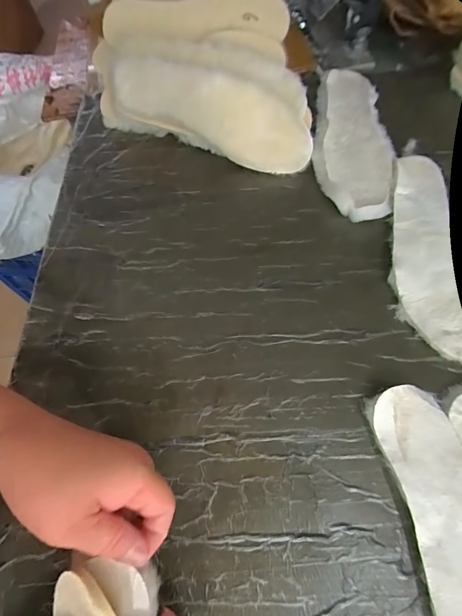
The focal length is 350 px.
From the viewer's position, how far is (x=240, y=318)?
38.5 centimetres

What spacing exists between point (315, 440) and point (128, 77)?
1.626 feet

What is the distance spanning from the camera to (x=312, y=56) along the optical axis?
0.606m

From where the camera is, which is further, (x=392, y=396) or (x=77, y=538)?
(x=392, y=396)

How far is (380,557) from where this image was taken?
284mm

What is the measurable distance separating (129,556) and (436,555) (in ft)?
0.767

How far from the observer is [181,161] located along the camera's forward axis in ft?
1.657

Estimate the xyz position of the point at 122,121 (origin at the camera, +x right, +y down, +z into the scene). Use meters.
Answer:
(-0.161, -0.277, 0.513)

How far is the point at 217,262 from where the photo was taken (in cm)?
42.1

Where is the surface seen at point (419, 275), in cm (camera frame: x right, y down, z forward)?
(20.9, -3.6, 38.5)

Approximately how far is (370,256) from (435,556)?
29.1 centimetres

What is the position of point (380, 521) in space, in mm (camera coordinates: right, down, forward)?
(128, 182, 296)

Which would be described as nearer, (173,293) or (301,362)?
(301,362)

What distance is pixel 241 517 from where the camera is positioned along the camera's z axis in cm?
30.0

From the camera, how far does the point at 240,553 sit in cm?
28.9

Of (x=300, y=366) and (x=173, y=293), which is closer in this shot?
(x=300, y=366)

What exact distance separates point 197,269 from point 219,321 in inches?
2.95

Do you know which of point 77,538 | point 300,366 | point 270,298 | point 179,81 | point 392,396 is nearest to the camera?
point 77,538

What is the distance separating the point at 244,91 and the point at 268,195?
0.419ft

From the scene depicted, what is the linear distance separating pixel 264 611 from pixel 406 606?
0.110 meters

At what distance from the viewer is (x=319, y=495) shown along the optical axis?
306mm

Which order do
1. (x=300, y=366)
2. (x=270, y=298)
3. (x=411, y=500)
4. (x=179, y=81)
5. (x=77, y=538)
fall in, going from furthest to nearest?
(x=179, y=81) → (x=270, y=298) → (x=300, y=366) → (x=411, y=500) → (x=77, y=538)

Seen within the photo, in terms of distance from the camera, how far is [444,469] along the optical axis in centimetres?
29.6
